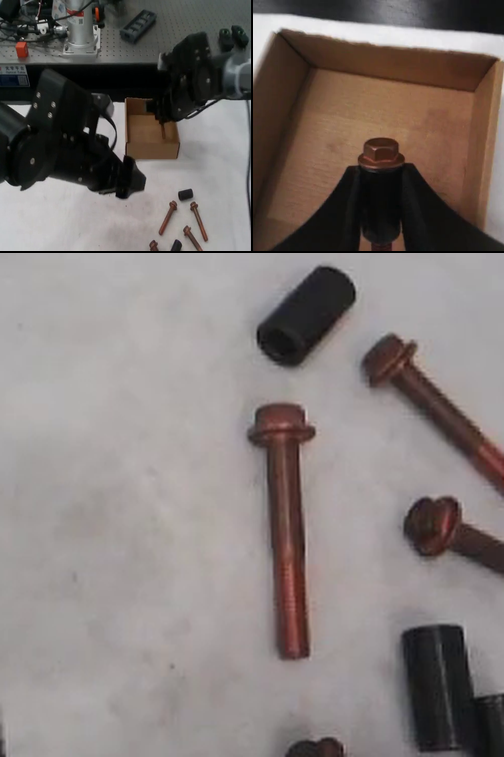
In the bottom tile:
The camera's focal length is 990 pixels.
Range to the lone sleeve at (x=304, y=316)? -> Somewhere near 307 mm.
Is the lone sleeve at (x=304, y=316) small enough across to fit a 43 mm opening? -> yes
